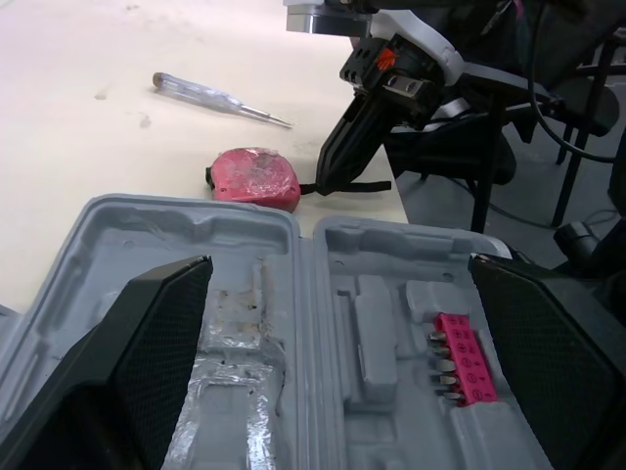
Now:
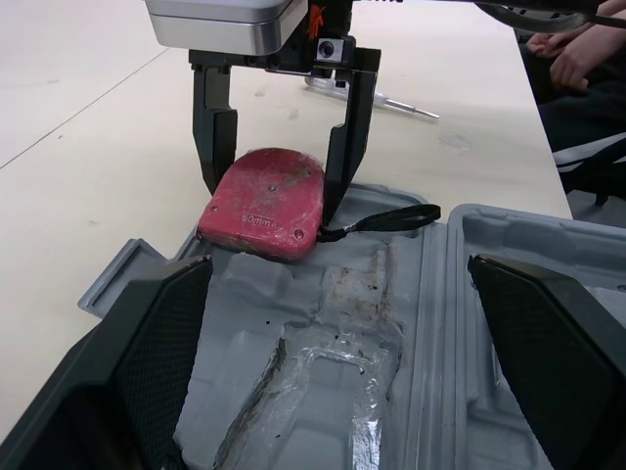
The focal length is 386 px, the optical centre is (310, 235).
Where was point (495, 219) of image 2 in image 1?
[351, 229]
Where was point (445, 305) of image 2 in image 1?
[318, 318]
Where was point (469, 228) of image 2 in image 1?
[330, 239]
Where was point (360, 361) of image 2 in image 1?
[248, 382]
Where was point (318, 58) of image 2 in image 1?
moved
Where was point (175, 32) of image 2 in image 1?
moved
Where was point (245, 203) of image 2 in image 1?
moved
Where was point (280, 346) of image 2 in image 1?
hidden
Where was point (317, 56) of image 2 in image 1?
moved
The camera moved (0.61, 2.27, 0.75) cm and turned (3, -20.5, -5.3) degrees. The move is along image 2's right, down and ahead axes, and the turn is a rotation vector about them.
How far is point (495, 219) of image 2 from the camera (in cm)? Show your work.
In image 1: (351, 229)
Lens distortion: small
Corrected for the turn = (351, 229) rotated by (-3, 20.5, 5.3) degrees = (502, 261)
Shift in y = 261 - 219 = 42 px
Pixels from centre = 261 - 235 = 26 px
Depth = (focal length * move down - pixels from centre * move ahead) / shift = (386 * 2.27 - 26 * 0.75) / 42 = (876.22 - 19.5) / 42 = 856.72 / 42 = 20.4 cm
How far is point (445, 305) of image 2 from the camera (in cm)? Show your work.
In image 1: (318, 318)
Lens distortion: small
Corrected for the turn = (318, 318) rotated by (-3, 20.5, 5.3) degrees = (455, 354)
Shift in y = 354 - 305 = 49 px
Pixels from centre = 354 - 235 = 119 px
Depth = (focal length * move down - pixels from centre * move ahead) / shift = (386 * 2.27 - 119 * 0.75) / 49 = (876.22 - 89.25) / 49 = 786.97 / 49 = 16.1 cm
